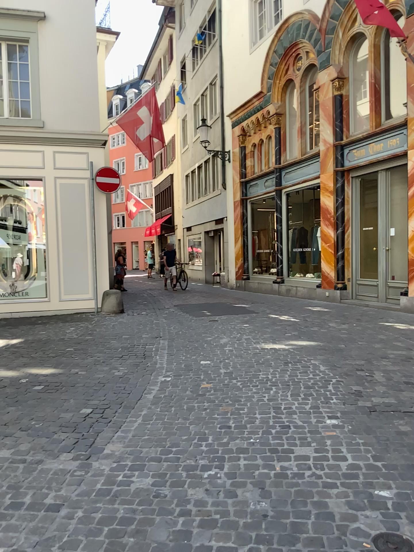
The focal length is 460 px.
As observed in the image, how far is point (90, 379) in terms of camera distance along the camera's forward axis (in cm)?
472

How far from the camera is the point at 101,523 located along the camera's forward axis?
2266mm

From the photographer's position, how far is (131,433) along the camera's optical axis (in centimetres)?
338

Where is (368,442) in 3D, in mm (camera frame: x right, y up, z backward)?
(1070, -1115, -3051)

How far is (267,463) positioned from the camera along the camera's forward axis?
9.16 feet

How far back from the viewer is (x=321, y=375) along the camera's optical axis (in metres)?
4.59

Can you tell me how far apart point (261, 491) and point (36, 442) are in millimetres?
1690

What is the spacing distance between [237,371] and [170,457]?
2.01 m

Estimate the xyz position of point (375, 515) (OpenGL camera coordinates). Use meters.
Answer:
(0.82, -1.18, -2.25)

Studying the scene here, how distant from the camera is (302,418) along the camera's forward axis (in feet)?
11.5

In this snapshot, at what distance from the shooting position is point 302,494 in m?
2.45

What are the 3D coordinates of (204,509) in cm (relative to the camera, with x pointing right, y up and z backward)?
(-2, -120, -234)

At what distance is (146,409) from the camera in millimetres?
3893

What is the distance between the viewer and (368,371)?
4672mm

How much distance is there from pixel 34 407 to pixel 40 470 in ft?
4.00
